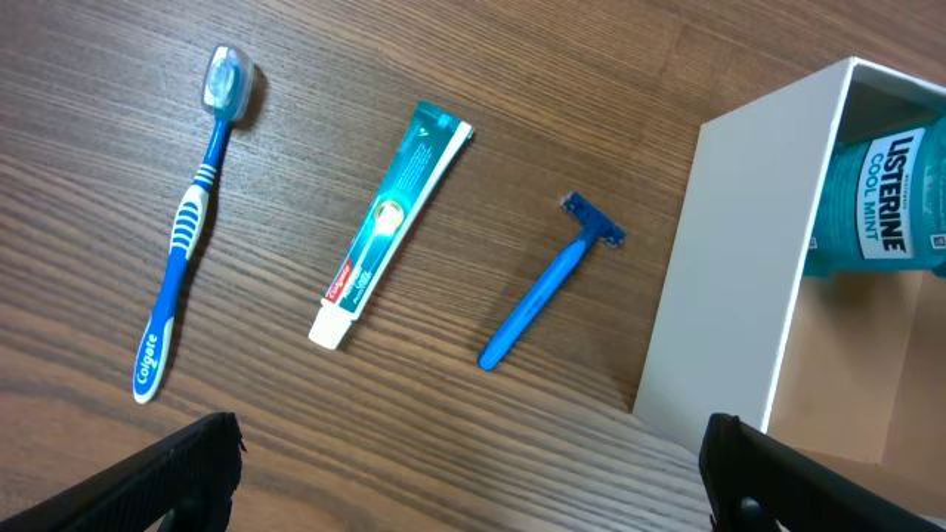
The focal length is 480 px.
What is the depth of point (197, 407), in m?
0.253
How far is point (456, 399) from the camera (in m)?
0.273
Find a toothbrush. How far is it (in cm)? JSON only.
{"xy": [228, 79], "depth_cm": 23.5}
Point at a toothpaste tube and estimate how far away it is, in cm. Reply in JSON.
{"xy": [438, 135], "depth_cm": 26.2}
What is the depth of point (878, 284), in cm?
31.4
